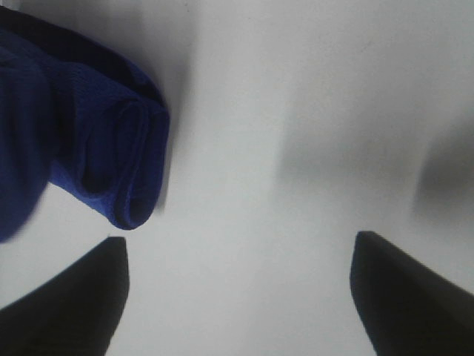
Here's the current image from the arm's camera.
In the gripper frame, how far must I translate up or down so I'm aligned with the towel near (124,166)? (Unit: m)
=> Up: 0.005 metres.
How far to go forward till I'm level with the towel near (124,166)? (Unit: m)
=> ~0.074 metres.
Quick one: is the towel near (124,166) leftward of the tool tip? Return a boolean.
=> True
